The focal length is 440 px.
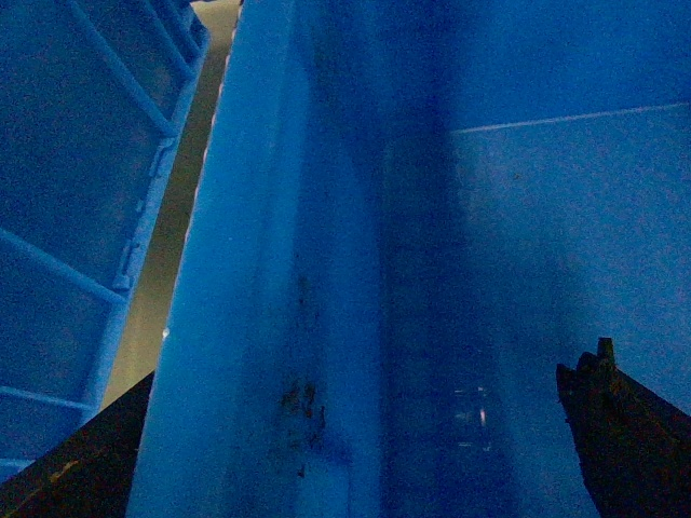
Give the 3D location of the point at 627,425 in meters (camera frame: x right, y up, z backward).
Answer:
(0.050, -0.029, -0.080)

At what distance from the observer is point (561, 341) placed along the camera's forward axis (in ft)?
0.714

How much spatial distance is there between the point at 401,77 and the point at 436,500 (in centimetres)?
21.5

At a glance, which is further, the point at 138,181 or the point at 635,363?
the point at 138,181

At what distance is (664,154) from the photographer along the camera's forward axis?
246mm

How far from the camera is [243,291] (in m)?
0.080

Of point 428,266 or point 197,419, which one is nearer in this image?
point 197,419

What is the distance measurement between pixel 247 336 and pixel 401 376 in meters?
0.160

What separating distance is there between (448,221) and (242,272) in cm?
19.3

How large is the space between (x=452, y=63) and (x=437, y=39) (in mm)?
17

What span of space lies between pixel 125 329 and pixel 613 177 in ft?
1.000

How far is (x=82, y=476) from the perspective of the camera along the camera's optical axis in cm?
6.7

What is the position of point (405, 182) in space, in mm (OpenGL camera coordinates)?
(30, 54, -272)

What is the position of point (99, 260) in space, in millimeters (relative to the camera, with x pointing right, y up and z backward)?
(-161, 5, -269)

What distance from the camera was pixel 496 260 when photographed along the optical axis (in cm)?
24.2

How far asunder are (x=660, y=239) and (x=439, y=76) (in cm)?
14.6

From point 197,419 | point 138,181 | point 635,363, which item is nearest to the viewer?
point 197,419

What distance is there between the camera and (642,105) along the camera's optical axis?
0.255m

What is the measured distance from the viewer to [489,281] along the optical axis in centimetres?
23.8

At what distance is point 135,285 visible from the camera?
0.928ft

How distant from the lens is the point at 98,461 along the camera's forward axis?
6.9 cm

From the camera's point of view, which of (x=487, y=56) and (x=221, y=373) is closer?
(x=221, y=373)

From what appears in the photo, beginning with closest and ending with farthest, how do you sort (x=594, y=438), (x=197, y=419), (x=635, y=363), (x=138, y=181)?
(x=197, y=419) < (x=594, y=438) < (x=635, y=363) < (x=138, y=181)
